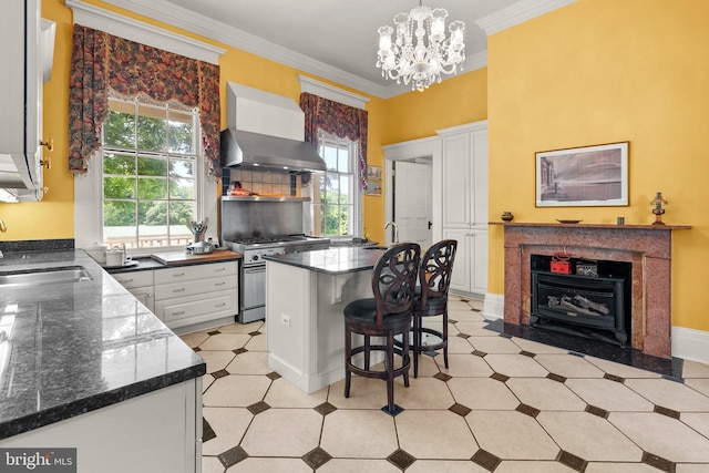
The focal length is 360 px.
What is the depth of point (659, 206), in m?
3.03
